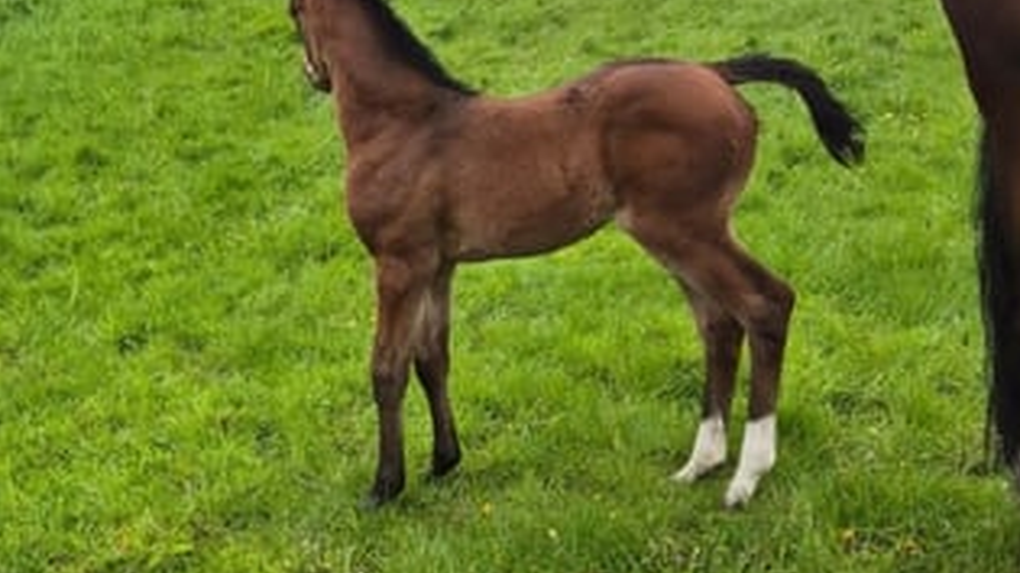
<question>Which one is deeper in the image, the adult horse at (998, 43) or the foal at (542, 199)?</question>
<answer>the foal</answer>
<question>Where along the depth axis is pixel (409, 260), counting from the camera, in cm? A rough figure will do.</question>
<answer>302 cm</answer>
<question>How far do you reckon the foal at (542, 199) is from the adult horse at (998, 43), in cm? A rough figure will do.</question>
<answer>90 cm</answer>
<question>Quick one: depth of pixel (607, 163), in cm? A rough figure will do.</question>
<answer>288 cm</answer>
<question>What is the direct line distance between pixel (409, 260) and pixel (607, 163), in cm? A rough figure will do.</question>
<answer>44 cm</answer>
